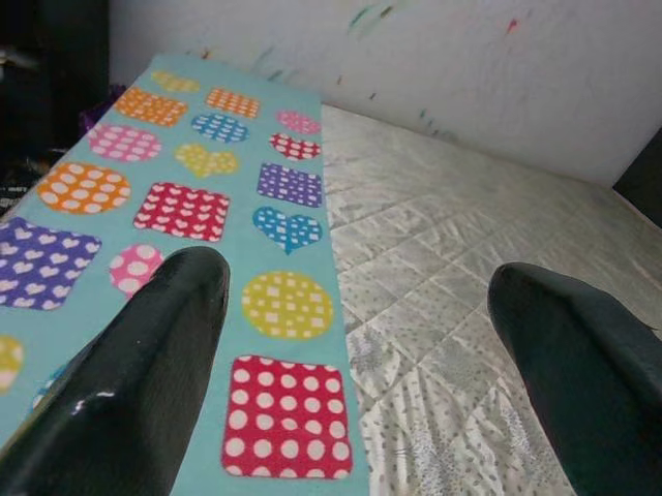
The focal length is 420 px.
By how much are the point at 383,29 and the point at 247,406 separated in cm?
114.6

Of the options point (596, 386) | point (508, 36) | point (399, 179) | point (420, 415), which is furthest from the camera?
point (508, 36)

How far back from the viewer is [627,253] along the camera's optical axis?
45.66 inches

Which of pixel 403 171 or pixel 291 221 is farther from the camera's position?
pixel 403 171

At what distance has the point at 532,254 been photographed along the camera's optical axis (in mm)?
955

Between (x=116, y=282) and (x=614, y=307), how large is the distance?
549 mm

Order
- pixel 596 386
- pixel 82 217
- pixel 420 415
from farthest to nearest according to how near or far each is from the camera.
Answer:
pixel 82 217 > pixel 420 415 > pixel 596 386

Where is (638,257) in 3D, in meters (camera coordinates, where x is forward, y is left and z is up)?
(1.158, -0.843, -0.028)

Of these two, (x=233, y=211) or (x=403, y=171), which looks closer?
(x=233, y=211)

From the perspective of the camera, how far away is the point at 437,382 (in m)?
0.564

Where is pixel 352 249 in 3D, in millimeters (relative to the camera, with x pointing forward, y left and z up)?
(745, -31, -3)

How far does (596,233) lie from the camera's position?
1.204 metres

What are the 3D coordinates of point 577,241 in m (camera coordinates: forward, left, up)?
(1.109, -0.645, 0.017)

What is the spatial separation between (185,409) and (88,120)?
117.9cm

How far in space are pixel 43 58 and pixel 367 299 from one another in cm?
85.5

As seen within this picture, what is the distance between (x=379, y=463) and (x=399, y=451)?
0.032 meters

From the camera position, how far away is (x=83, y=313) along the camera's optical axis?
1.538 feet

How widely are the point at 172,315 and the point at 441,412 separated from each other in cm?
52.4

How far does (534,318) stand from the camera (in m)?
0.084

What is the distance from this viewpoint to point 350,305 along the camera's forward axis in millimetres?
628

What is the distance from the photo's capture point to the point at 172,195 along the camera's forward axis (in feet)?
2.267

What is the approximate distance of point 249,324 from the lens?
21.01 inches

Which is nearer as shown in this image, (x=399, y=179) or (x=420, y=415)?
(x=420, y=415)
